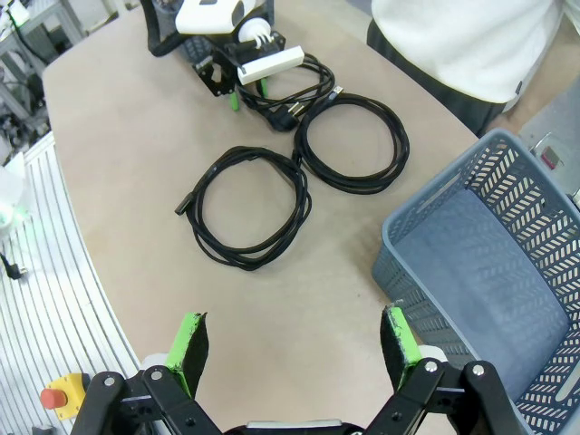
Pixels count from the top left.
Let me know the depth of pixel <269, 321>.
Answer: Approximately 380 mm.
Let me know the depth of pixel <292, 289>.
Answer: Approximately 392 mm.
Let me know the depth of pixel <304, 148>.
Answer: Approximately 448 mm.
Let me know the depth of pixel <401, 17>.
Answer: Approximately 449 mm.
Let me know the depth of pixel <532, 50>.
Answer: Approximately 361 mm.
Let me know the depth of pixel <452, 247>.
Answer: Approximately 397 mm.
